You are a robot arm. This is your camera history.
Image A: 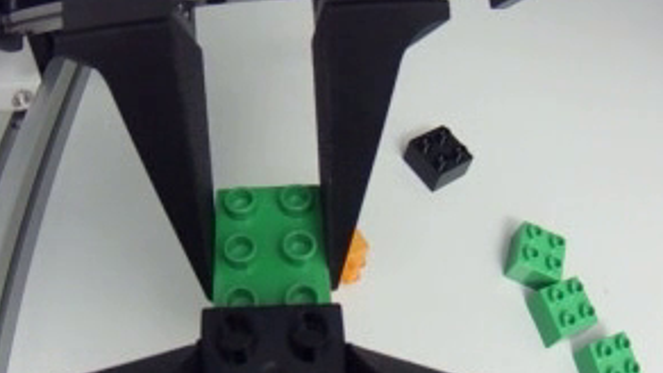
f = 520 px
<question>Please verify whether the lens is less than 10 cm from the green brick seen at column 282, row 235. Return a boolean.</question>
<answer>False</answer>
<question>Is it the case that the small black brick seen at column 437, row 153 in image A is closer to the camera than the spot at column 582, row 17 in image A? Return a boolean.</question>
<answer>True</answer>
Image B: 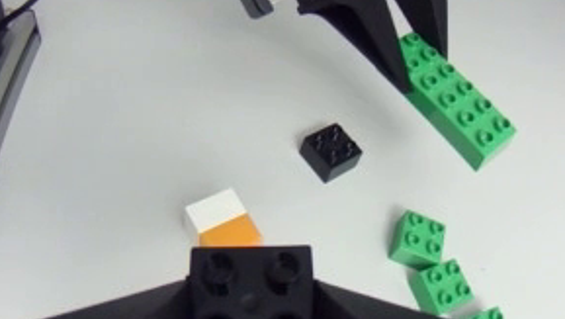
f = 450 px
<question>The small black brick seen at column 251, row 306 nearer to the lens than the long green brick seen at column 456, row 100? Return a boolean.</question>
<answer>True</answer>
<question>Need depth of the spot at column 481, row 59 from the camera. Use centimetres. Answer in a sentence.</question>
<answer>The spot at column 481, row 59 has a depth from the camera of 46.1 cm.</answer>
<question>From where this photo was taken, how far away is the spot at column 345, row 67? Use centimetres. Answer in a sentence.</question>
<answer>The spot at column 345, row 67 is at a depth of 40.1 cm.</answer>
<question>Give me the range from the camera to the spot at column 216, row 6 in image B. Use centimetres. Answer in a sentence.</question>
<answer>The spot at column 216, row 6 in image B sits 42.5 cm from the camera.</answer>
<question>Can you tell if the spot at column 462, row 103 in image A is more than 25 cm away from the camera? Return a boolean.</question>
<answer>True</answer>
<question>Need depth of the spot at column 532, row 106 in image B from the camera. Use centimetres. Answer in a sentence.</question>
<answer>The camera is separated from the spot at column 532, row 106 in image B by 43.2 cm.</answer>
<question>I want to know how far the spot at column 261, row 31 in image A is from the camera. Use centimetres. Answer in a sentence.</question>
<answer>In camera coordinates, the spot at column 261, row 31 in image A has a depth of 40.7 cm.</answer>
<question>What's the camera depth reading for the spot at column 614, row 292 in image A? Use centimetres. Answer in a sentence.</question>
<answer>Measured from the camera, the spot at column 614, row 292 in image A is 30.4 cm away.</answer>
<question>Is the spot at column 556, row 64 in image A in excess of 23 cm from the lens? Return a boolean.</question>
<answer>True</answer>
